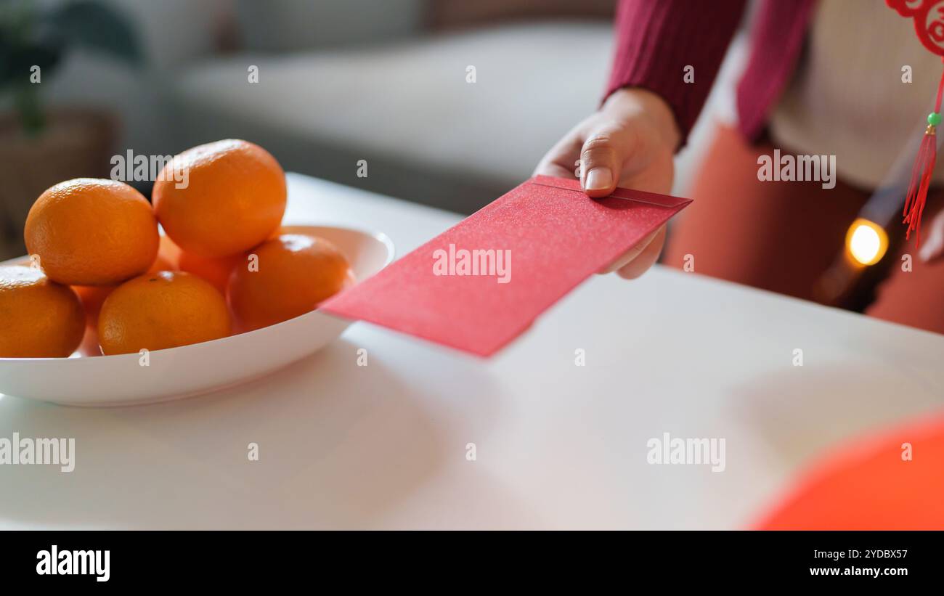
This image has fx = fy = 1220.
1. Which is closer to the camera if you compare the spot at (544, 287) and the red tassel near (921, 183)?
That would be the spot at (544, 287).
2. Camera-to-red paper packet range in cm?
Its depth is about 52.7 centimetres.
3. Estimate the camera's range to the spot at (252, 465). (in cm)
Its depth is about 58.4 centimetres.
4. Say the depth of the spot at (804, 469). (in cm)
56.9 centimetres, roughly.
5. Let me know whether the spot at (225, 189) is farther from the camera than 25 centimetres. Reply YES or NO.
YES
